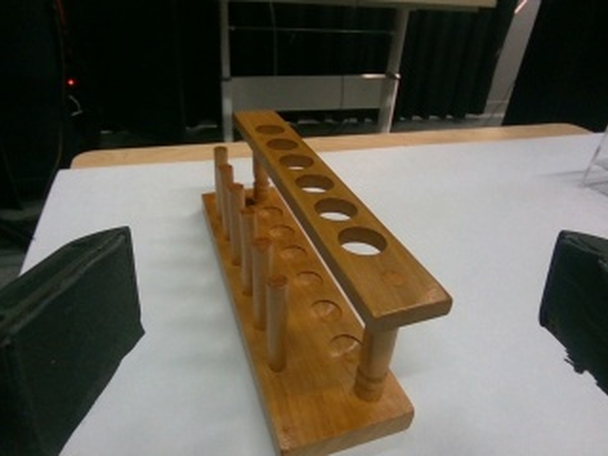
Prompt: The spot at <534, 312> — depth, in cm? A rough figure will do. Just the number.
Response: 28

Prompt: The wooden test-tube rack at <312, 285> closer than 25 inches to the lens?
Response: yes

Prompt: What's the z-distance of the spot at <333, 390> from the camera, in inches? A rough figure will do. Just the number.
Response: 8

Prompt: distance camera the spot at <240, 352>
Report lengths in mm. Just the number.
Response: 237

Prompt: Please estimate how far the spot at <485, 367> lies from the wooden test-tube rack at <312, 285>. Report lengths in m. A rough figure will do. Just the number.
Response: 0.11

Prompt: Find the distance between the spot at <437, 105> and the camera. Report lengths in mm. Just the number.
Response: 2518

